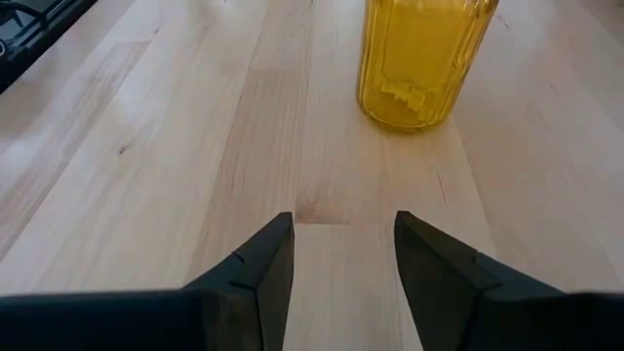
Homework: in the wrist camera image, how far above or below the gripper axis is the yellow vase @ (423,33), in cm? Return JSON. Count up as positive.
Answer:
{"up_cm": 6.7}
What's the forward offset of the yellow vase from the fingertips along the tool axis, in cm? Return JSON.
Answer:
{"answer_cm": 6.7}
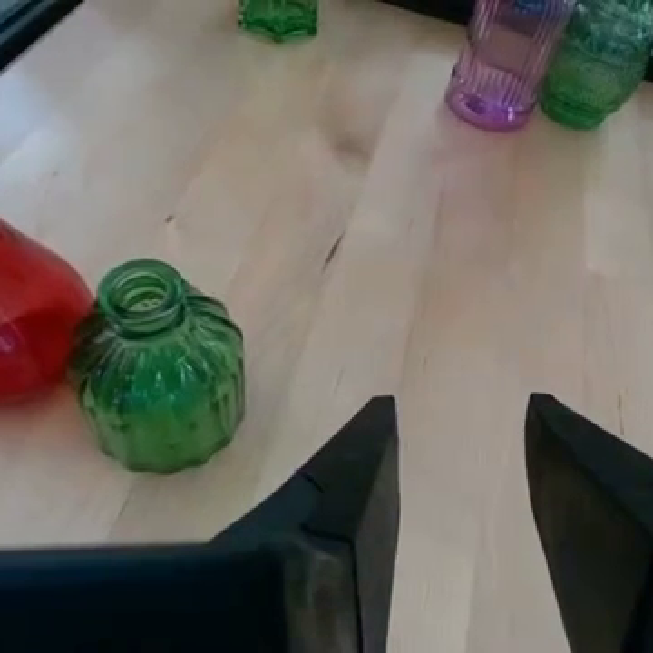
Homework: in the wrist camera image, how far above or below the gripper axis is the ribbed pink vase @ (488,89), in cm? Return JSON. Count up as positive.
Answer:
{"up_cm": 6.6}
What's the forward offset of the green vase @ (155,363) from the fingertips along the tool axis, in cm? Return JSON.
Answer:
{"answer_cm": 9.1}
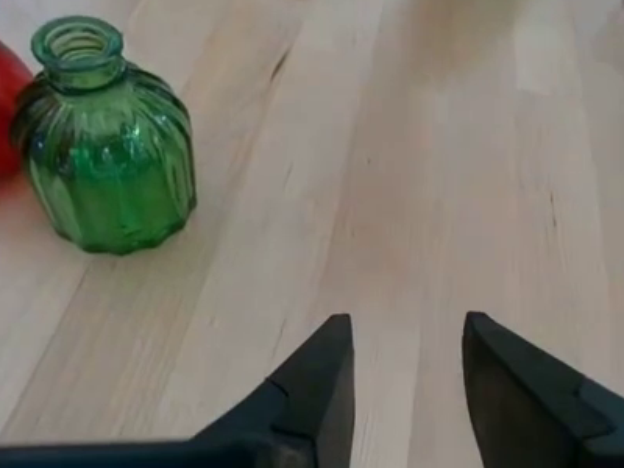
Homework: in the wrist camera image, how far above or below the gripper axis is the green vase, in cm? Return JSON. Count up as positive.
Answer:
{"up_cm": 3.7}
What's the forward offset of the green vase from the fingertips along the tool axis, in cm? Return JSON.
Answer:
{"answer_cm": 8.5}
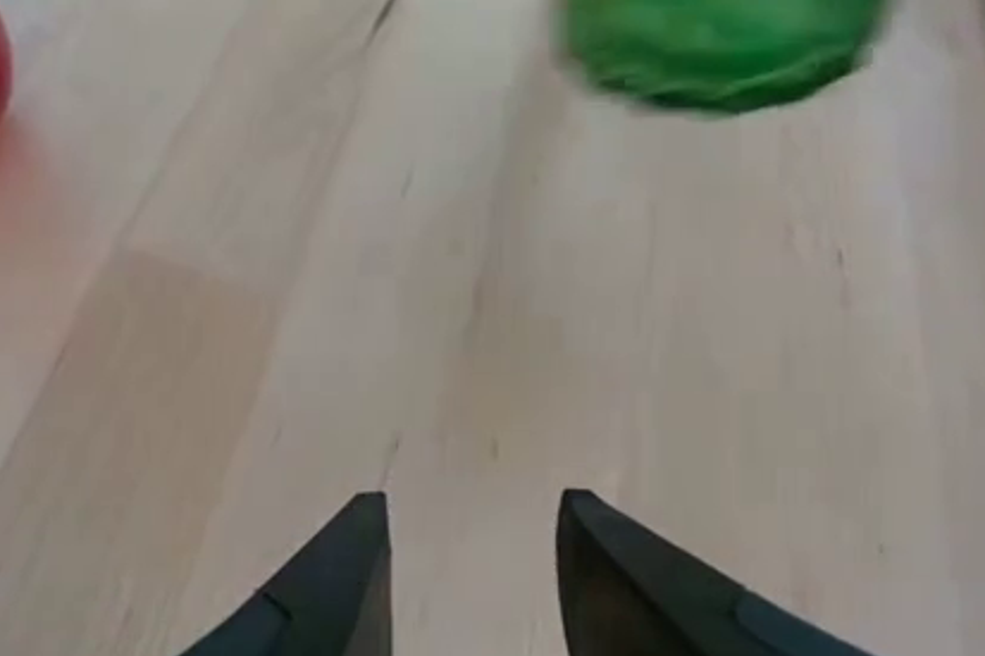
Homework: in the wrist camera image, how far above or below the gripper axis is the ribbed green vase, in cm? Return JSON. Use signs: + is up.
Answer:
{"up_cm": 8.0}
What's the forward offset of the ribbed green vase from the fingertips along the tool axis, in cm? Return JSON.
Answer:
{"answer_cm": 22.1}
